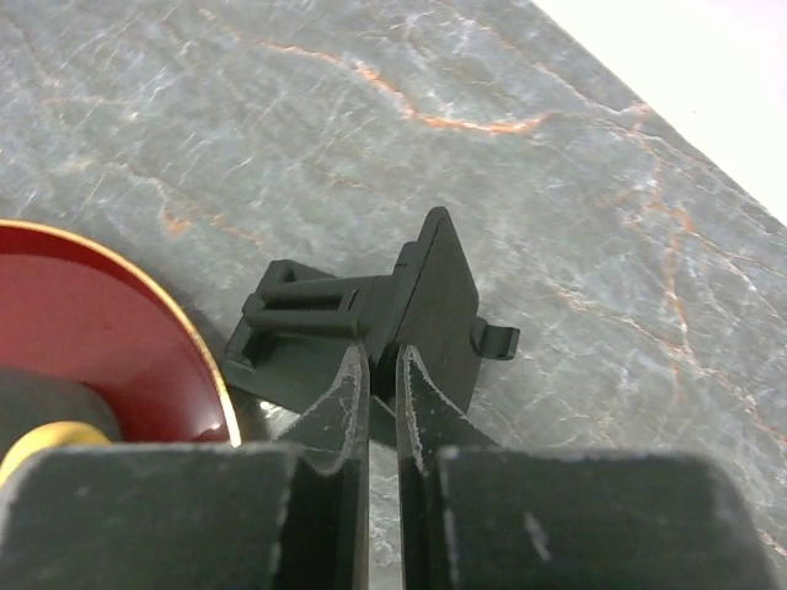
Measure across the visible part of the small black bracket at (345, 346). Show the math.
True span ≈ 10.9 cm
Opposite edges: (246, 392), (475, 287)
Span in pixels = √((475 − 246)² + (392 − 287)²) = 252 px
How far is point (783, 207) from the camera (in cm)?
27.0
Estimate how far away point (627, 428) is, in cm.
23.7
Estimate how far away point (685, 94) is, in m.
0.292
